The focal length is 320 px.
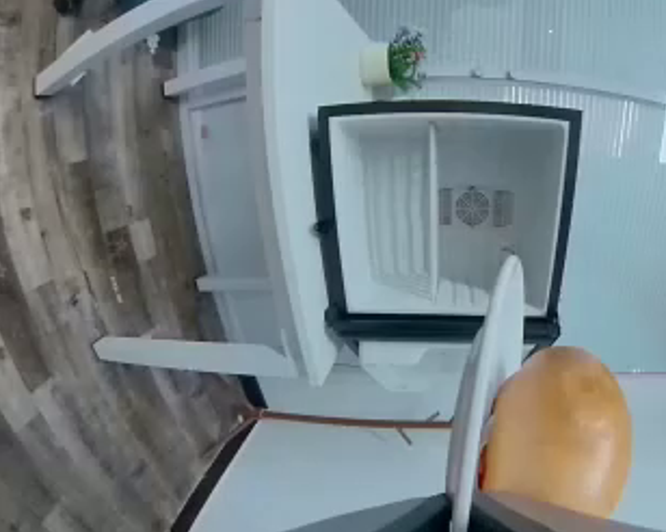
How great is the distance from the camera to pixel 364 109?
21.79 inches

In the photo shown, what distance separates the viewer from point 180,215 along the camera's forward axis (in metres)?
1.321

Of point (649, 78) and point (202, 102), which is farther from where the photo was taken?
point (202, 102)

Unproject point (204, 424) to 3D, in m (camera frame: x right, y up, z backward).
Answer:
(-0.568, -0.622, -1.312)

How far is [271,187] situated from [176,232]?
0.902 m

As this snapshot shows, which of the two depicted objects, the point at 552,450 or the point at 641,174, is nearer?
the point at 552,450

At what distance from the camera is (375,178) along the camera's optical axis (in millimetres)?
779

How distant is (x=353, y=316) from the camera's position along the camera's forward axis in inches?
26.58

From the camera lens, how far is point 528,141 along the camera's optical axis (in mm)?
634

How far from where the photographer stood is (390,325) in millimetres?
639

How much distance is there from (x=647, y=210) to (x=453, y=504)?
1.241 meters

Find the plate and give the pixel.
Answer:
[481,383]

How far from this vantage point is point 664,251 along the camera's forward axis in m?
0.763

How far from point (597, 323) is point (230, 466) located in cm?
157.2

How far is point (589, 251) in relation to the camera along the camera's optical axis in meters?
0.882

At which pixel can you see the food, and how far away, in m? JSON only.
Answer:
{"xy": [554, 429], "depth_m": 0.084}

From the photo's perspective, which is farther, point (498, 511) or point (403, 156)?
point (403, 156)

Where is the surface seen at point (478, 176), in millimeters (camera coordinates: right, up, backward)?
(318, 218, -699)

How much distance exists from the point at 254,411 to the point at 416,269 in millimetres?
1027
